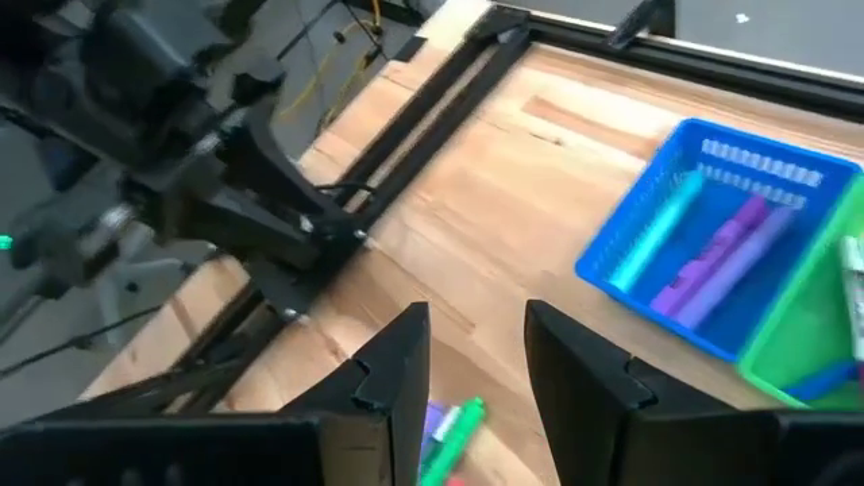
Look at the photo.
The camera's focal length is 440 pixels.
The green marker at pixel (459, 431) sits 26 cm from the gripper's fingertips.
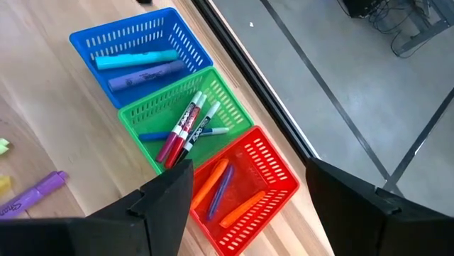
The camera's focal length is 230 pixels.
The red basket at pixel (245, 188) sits 27 cm from the gripper's fingertips.
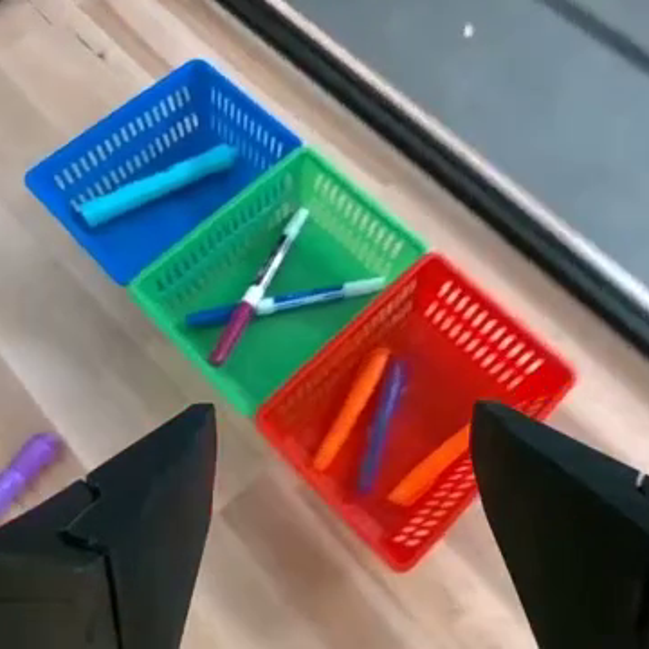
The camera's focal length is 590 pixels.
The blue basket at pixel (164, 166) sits 38 cm from the gripper's fingertips.
